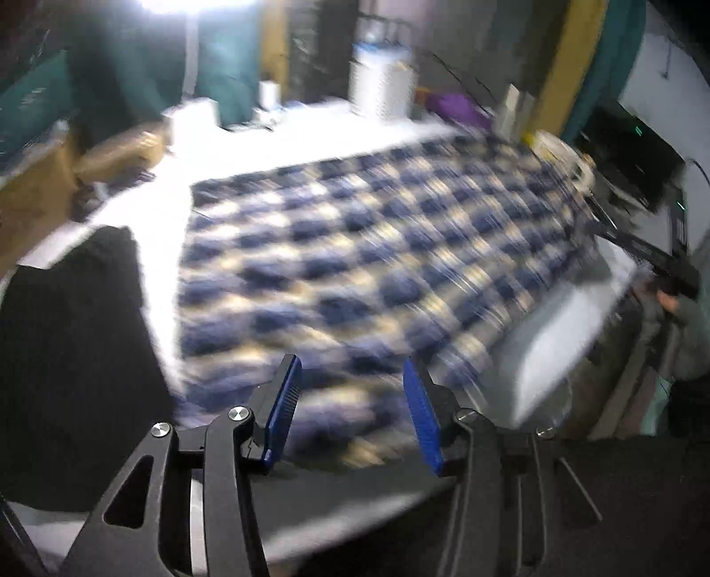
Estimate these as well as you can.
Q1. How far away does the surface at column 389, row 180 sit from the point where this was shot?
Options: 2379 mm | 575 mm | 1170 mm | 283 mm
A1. 283 mm

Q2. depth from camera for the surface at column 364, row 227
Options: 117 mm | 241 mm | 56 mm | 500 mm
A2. 241 mm

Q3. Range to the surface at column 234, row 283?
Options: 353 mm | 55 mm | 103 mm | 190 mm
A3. 190 mm

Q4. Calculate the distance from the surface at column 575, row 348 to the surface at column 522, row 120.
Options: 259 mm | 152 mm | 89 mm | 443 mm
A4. 443 mm

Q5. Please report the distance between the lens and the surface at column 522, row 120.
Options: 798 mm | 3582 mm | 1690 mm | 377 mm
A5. 377 mm

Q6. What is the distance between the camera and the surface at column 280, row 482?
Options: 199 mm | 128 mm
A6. 128 mm

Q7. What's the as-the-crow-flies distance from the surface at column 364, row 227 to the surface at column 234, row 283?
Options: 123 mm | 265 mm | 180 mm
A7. 123 mm

